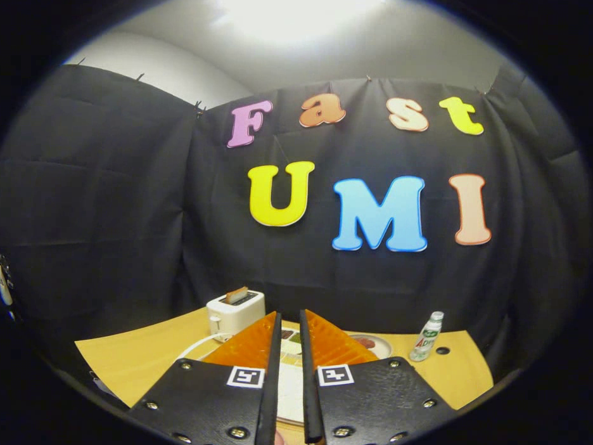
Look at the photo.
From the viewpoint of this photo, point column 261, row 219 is 92 cm away.
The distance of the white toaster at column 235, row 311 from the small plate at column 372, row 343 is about 46 cm.
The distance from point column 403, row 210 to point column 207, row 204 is 92 cm.
